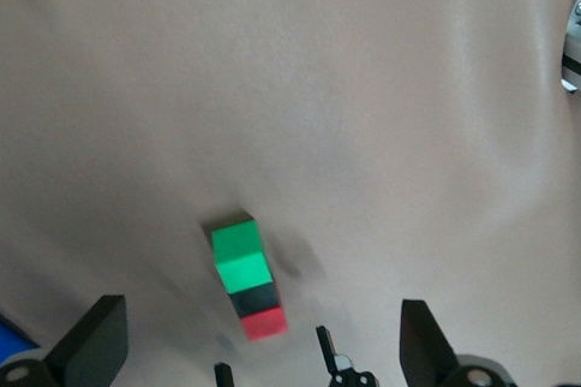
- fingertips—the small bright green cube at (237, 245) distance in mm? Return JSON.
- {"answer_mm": 177}
